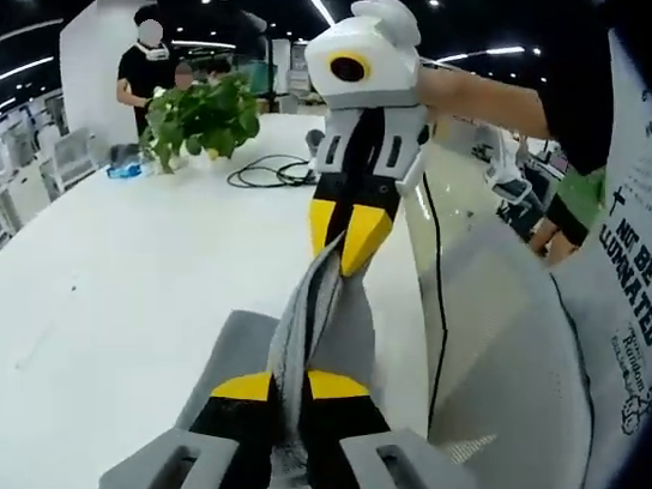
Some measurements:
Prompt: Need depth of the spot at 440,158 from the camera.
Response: It's about 388.0 centimeters away.

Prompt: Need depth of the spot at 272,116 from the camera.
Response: It's about 150.3 centimeters away.

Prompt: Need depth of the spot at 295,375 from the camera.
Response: It's about 10.1 centimeters away.

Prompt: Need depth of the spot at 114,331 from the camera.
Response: It's about 25.0 centimeters away.

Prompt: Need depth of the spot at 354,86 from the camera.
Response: It's about 15.9 centimeters away.

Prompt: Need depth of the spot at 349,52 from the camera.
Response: It's about 13.0 centimeters away.

